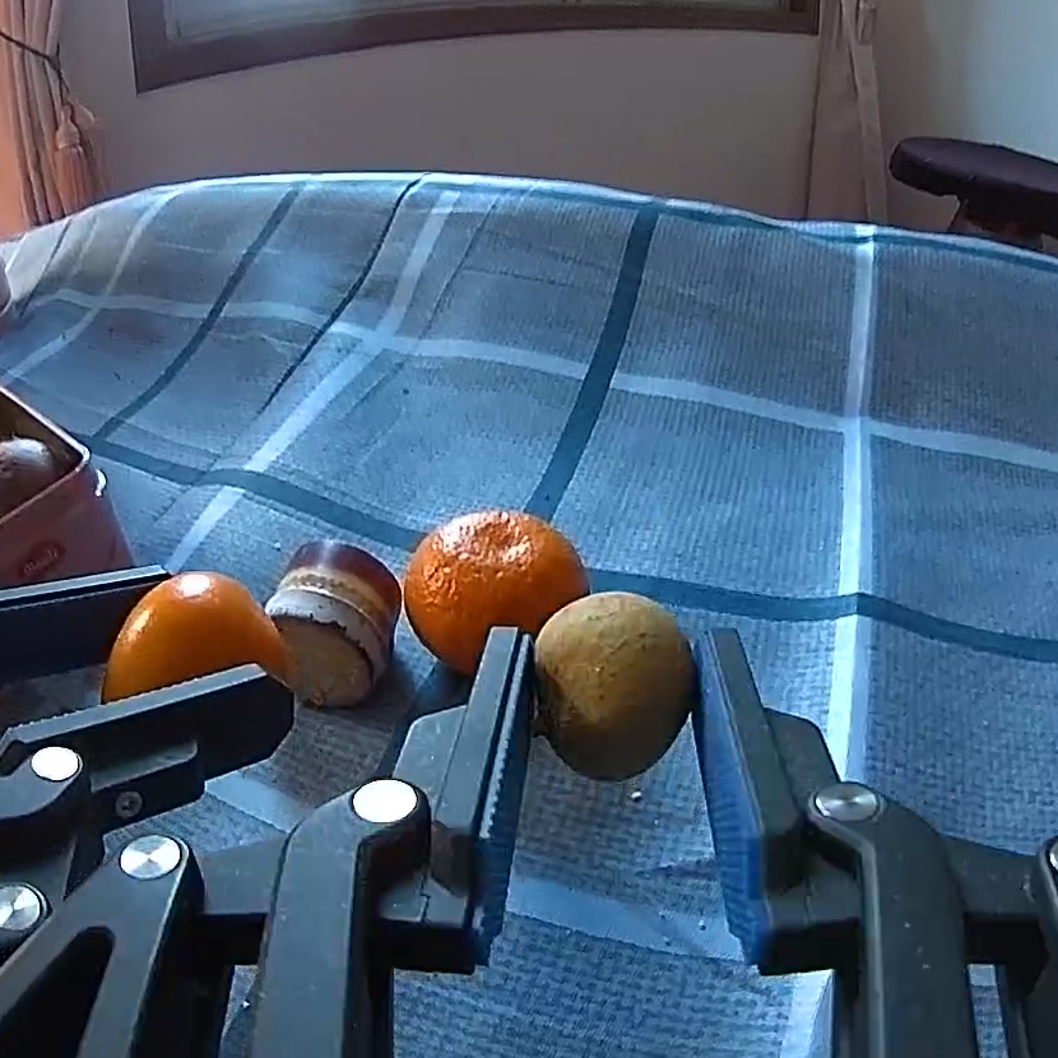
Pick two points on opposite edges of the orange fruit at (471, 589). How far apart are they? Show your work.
Actual size ≈ 4.4 cm
Edges: (414, 629), (557, 532)
Size in pixels = √((557 − 414)² + (629 − 532)²) = 173 px
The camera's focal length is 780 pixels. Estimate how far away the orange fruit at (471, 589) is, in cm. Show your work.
Distance = focal length × actual size / size in pixels = 780 × 4.4 / 173 = 19.8 cm
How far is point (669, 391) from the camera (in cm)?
30.7
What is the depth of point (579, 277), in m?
0.342
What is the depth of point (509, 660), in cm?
10.7
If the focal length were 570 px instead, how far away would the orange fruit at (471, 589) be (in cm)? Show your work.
Distance = focal length × actual size / size in pixels = 570 × 4.4 / 173 = 14.5 cm
